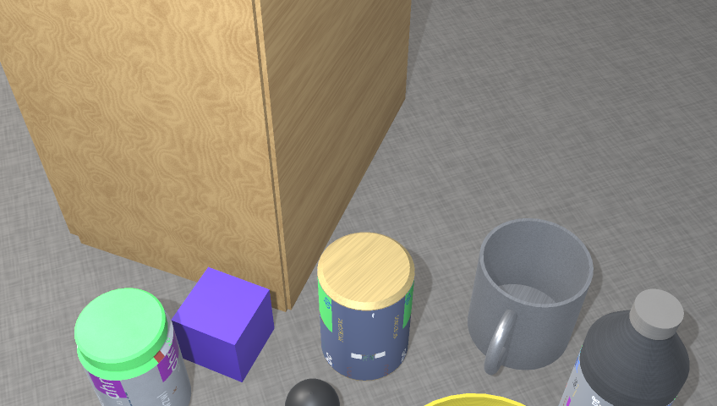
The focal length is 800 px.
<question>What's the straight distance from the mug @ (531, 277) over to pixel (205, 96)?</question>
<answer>roughly 13.3 inches</answer>
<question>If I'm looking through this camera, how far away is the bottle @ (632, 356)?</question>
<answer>Roughly 20.2 inches from the viewpoint.</answer>
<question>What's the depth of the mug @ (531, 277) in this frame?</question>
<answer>I'd estimate 28.1 inches.</answer>
